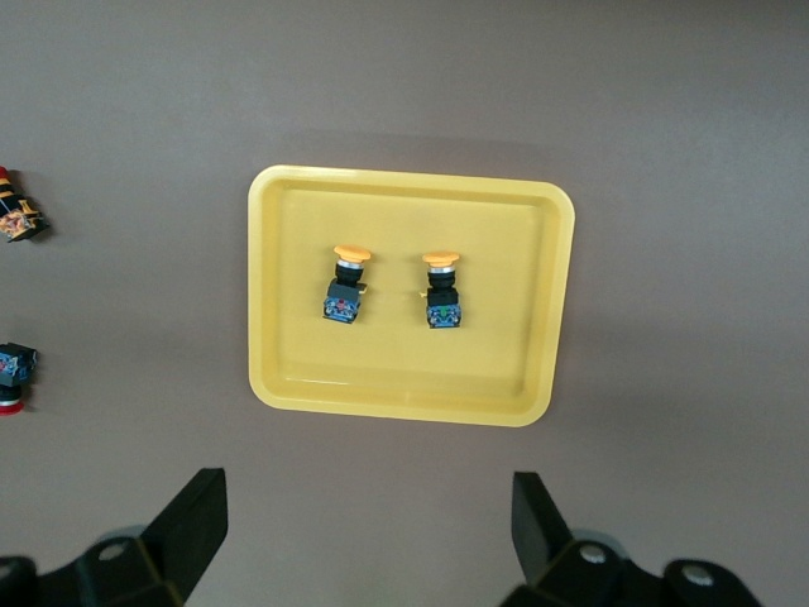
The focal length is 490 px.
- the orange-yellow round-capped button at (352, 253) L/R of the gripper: left
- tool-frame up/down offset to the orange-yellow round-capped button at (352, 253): up 7.3 centimetres
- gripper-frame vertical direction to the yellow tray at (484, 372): down
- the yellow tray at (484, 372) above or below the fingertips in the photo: above
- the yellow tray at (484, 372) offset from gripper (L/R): right 10.3 centimetres
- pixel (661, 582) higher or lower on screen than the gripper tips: lower
